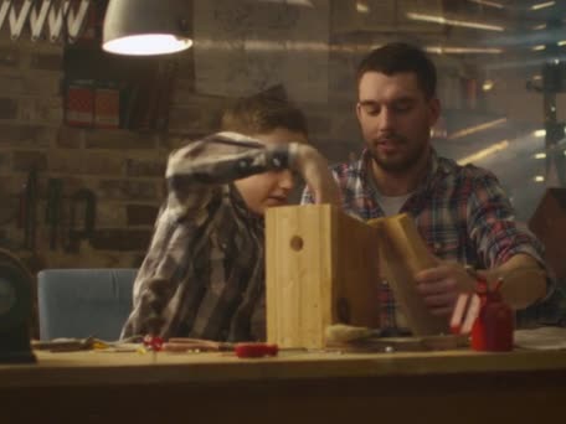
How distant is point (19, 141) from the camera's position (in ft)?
10.8

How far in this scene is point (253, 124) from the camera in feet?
6.90

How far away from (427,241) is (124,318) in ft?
2.45

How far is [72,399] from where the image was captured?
111 centimetres

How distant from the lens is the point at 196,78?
356 cm

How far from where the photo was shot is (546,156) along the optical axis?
398 cm

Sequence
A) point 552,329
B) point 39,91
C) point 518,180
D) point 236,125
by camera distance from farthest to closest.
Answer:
point 518,180
point 39,91
point 236,125
point 552,329

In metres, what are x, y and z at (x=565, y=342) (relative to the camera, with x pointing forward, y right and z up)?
(1.45, 0.42, -0.20)

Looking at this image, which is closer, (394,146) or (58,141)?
(394,146)

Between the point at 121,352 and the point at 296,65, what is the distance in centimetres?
245

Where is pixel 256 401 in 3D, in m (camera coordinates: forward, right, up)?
(1.20, -0.03, -0.23)

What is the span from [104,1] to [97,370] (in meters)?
2.50

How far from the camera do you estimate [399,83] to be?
7.52 ft

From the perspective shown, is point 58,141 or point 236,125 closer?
point 236,125

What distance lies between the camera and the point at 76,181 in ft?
11.0

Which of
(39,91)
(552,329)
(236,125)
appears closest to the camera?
(552,329)

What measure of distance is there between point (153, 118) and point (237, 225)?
5.05 ft

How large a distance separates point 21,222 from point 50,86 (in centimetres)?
47

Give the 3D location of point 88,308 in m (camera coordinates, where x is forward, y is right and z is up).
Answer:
(2.29, -0.45, -0.22)

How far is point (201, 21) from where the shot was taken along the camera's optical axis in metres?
3.59

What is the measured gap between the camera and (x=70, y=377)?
1080mm

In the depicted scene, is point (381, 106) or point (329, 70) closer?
point (381, 106)

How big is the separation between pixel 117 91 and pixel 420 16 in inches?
50.6
